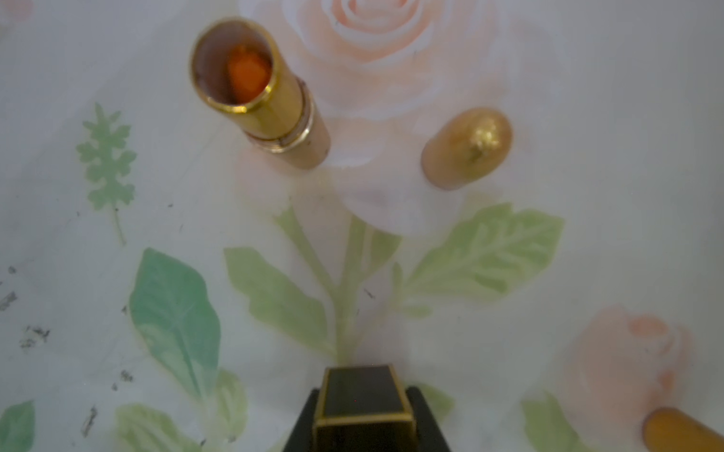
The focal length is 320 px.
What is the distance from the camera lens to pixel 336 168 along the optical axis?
115mm

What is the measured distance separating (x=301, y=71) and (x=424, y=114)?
47 millimetres

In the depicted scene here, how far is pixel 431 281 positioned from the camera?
115 mm

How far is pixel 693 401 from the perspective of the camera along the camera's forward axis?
112 millimetres

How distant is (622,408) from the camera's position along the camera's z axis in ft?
0.372

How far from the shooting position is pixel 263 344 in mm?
119

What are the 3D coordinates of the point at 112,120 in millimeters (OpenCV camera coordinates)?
(-93, -37, 119)

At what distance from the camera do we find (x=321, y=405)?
82 mm

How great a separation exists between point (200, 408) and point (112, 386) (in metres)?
0.034

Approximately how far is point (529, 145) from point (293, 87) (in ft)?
0.283

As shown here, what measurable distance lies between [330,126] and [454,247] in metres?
0.060

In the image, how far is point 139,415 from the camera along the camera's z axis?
12.2 centimetres

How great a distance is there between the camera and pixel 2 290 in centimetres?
12.3

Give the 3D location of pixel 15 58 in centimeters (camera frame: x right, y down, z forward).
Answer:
(-13.0, -5.9, 12.0)

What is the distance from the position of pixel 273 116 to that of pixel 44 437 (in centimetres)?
15.2

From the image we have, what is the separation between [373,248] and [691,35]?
0.129 meters

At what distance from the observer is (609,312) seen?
0.369ft

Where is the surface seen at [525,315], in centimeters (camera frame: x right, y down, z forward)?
(5.8, 3.0, 11.4)
